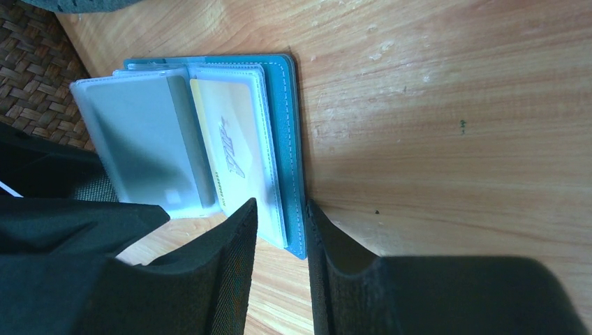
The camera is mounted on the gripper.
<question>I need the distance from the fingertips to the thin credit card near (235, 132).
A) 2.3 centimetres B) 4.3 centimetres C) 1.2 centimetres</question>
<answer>B) 4.3 centimetres</answer>
